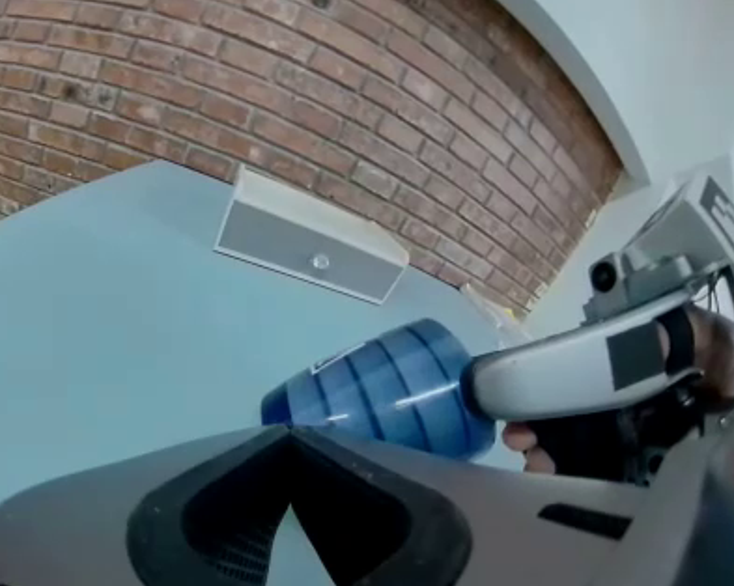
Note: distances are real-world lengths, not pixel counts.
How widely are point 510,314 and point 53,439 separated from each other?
1.081 metres

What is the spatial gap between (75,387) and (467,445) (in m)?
0.189

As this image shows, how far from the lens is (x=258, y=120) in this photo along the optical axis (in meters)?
0.488

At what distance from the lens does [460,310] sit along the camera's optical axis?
0.662 meters

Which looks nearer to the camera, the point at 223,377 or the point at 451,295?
the point at 223,377

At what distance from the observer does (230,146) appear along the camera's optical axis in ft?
1.621

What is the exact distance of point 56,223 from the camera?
15.4cm

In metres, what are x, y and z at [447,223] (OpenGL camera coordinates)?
(0.213, 0.180, -0.746)

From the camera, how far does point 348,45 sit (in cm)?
46.9

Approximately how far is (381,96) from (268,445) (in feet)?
2.165

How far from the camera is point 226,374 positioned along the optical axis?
0.166m

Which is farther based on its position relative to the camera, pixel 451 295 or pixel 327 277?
pixel 451 295

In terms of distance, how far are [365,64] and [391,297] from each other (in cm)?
47.8

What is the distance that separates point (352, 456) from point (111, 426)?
0.385 feet

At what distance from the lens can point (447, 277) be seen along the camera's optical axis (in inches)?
32.96

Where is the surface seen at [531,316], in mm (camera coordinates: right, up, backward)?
(608, -84, -1032)

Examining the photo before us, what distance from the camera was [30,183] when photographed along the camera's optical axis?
33.5 centimetres

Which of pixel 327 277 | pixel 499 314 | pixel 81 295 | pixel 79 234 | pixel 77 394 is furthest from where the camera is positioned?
pixel 499 314

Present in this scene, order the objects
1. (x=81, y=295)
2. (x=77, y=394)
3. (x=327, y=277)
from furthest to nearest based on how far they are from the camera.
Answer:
(x=327, y=277), (x=81, y=295), (x=77, y=394)

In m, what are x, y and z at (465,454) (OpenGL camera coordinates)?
(0.044, -0.066, -0.111)

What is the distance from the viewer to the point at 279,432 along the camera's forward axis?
3.68 inches

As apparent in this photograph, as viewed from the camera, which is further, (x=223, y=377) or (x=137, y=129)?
(x=137, y=129)
